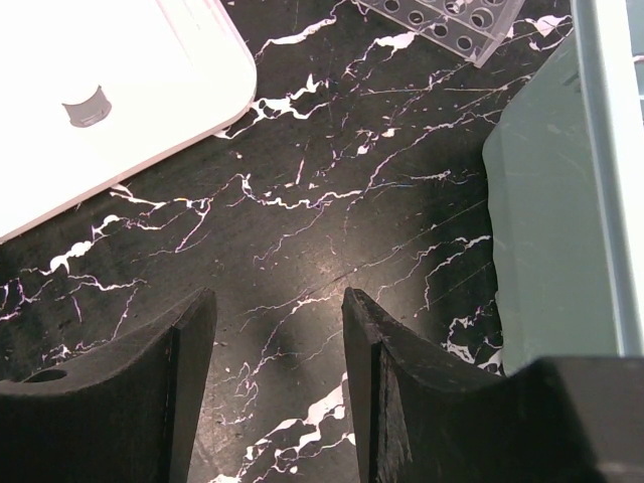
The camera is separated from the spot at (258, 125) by 29.1 cm.
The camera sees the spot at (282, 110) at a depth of 29.4 cm.
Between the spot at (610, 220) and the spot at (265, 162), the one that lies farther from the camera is the spot at (265, 162).
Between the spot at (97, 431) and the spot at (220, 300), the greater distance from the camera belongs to the spot at (220, 300).
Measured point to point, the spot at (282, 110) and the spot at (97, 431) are 26.1 cm apart.
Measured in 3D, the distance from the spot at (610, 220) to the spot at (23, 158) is 31.4 cm.
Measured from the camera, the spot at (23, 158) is 26.8 cm away.
